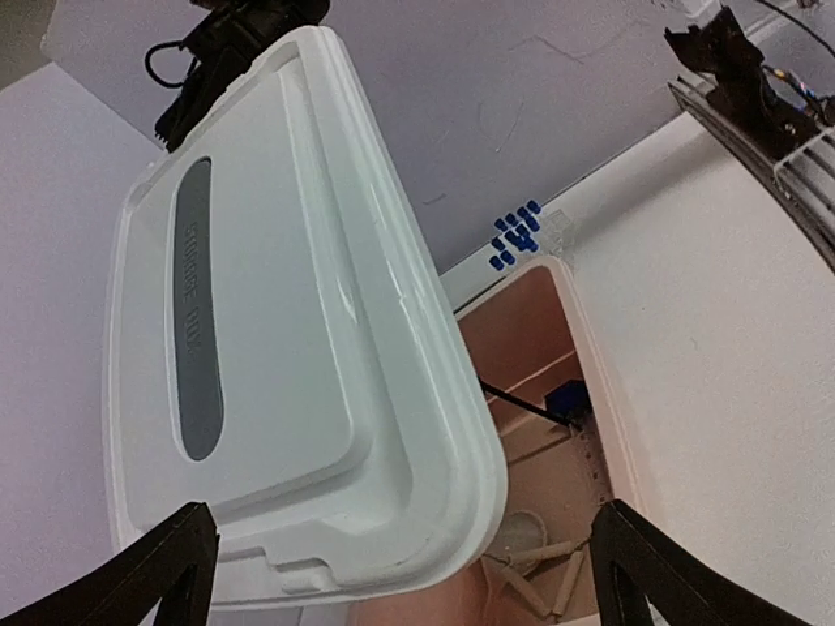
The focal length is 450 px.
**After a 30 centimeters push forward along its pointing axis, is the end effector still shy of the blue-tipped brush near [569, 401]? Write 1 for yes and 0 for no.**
0

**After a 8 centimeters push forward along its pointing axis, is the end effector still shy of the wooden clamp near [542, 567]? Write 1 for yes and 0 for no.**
1

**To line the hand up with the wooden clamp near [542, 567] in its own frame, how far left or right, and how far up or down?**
right by 11.8 centimeters, down by 25.5 centimeters

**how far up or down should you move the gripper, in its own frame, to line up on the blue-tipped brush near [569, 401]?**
down by 14.9 centimeters

